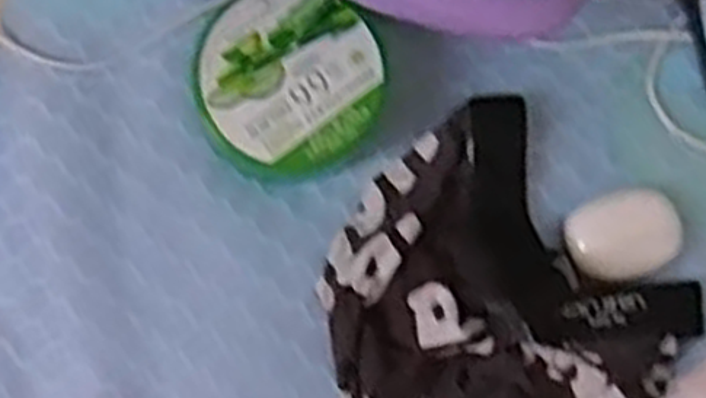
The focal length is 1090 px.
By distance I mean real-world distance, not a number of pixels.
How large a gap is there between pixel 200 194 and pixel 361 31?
12.3cm

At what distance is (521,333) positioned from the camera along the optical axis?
54.9 centimetres

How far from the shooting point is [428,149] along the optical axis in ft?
1.90

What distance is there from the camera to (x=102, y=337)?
562 millimetres

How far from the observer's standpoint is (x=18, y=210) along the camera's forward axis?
57.3 centimetres

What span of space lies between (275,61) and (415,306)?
141 millimetres

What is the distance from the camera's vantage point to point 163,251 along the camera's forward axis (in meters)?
0.57

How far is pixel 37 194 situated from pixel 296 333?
0.16 metres

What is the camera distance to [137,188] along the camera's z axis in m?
0.58

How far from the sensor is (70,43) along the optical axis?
58.3 centimetres

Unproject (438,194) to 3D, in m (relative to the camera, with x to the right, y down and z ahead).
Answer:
(0.044, -0.002, 0.571)

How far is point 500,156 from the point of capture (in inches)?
22.95

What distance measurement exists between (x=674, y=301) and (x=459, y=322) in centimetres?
12.0

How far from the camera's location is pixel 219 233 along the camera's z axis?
0.58 m

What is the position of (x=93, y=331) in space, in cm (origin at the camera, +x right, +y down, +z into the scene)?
(-13.5, 6.9, 56.2)

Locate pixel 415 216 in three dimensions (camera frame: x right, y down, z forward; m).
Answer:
(0.032, 0.009, 0.565)

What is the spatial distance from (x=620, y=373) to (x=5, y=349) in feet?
1.05

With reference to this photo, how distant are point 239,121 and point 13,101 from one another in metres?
0.14
